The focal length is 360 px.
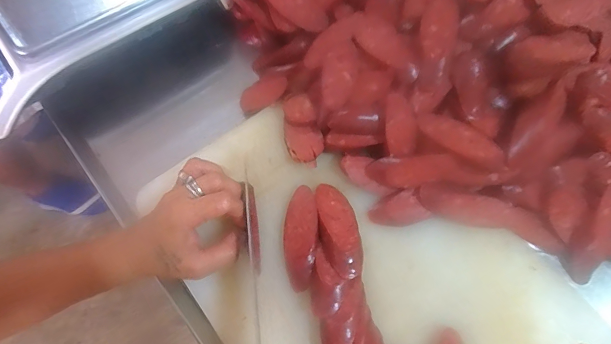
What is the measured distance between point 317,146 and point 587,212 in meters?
0.286

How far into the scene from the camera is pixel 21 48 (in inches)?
14.57

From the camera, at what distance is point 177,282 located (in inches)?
14.71

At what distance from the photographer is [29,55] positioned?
37.4 centimetres

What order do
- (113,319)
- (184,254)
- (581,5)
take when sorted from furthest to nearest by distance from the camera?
(113,319) → (581,5) → (184,254)

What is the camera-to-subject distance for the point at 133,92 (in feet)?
1.634

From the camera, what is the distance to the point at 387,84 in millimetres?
379

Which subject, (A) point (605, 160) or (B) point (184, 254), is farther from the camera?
(A) point (605, 160)

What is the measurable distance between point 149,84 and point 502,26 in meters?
0.437

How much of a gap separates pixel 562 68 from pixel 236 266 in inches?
14.39

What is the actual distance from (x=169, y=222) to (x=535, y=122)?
0.360 metres

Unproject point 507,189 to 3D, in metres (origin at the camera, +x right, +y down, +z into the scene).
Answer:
(0.218, 0.019, 0.388)

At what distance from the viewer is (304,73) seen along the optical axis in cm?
42.2

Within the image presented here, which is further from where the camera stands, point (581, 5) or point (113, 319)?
point (113, 319)

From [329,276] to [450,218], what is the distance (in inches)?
5.62

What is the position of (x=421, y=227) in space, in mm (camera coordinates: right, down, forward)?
(121, 58, 374)

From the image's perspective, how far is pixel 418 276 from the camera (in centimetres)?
36.2

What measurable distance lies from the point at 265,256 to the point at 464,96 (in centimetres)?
25.8

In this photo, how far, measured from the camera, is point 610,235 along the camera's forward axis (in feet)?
1.209

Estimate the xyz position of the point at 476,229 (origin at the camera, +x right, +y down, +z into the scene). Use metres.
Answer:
(0.175, 0.059, 0.368)

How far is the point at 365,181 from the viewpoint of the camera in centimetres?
38.7

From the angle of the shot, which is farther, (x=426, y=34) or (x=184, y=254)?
(x=426, y=34)

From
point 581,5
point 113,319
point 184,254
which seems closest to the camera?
point 184,254
